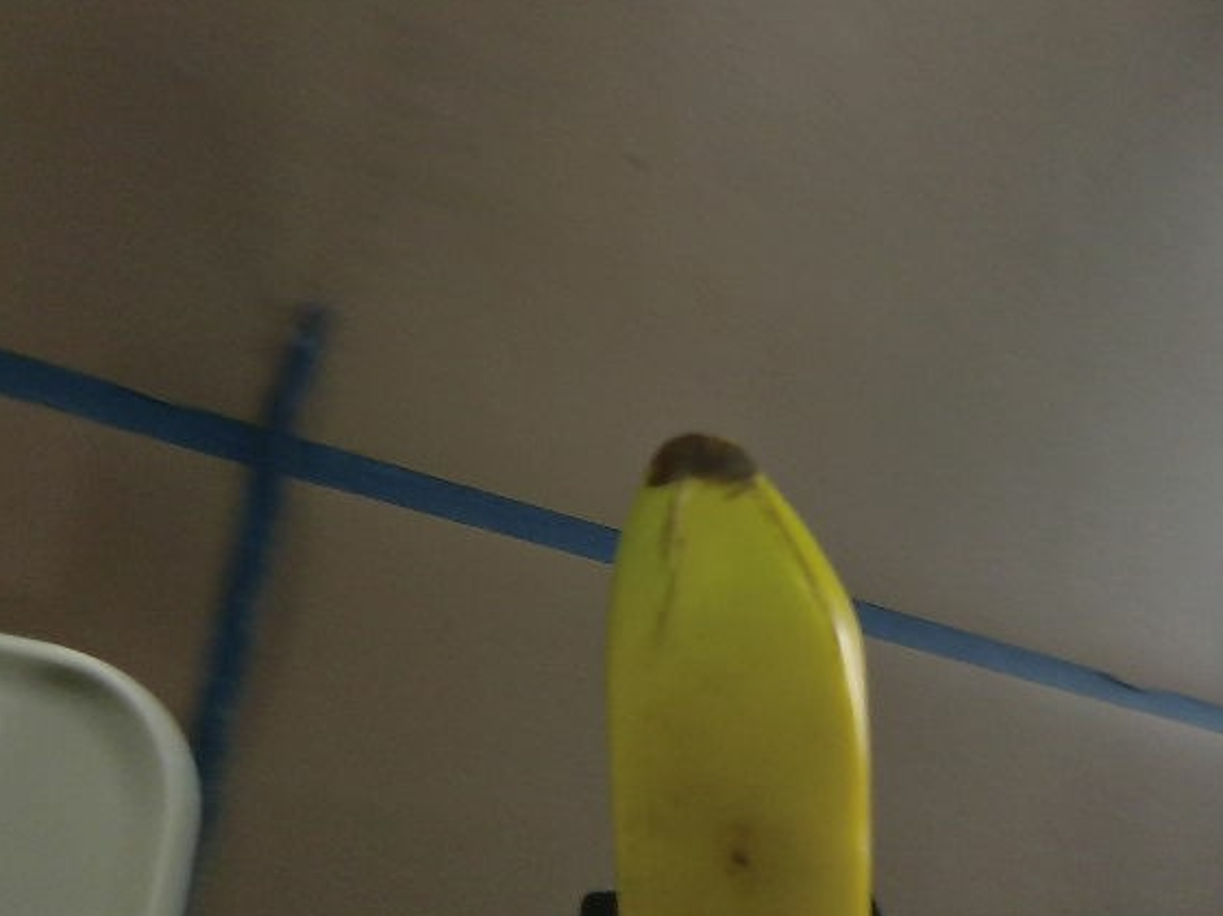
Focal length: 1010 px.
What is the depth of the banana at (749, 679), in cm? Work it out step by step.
Real span ≈ 3.4 cm
Opposite edges: (608, 679), (865, 679)
Span in pixels = 865 − 608 = 257 px
Depth = focal length × real span / span in pixels = 1010 × 3.4 / 257 = 13.4 cm
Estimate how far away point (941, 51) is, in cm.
36.8
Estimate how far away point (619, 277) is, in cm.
30.7
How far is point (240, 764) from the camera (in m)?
0.257
